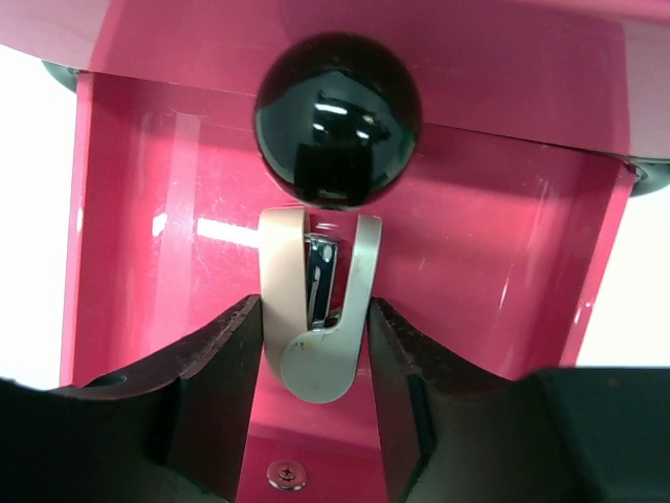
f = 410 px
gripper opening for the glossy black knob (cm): 2.9
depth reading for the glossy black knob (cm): 6.7
